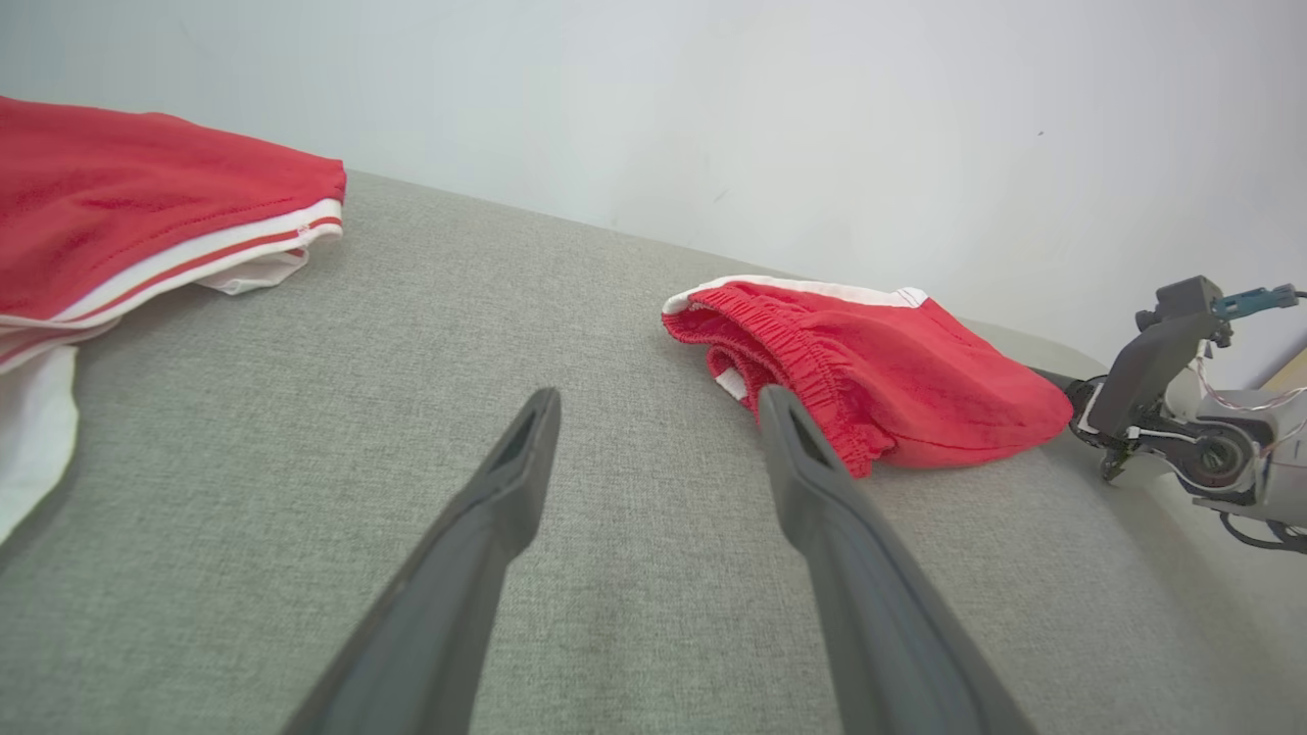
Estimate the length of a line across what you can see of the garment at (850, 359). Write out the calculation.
True span ~ 17.8 cm
Endpoints: (722, 278), (1003, 456)
Apparent span = sqrt((1003 - 722)**2 + (456 - 278)**2) = 333 px
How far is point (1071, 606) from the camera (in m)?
0.215
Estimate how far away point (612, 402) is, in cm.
22.0
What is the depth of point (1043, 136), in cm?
59.1
